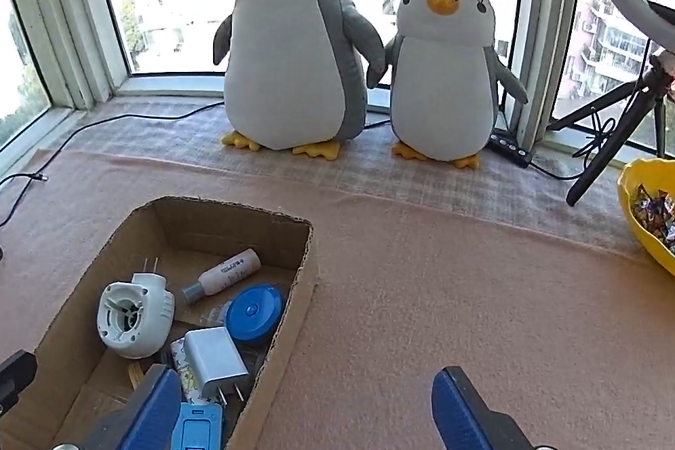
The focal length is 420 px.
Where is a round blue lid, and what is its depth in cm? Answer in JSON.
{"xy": [252, 317], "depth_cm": 31.1}
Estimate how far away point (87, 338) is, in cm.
31.0
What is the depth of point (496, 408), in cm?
27.3
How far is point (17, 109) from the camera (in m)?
0.57
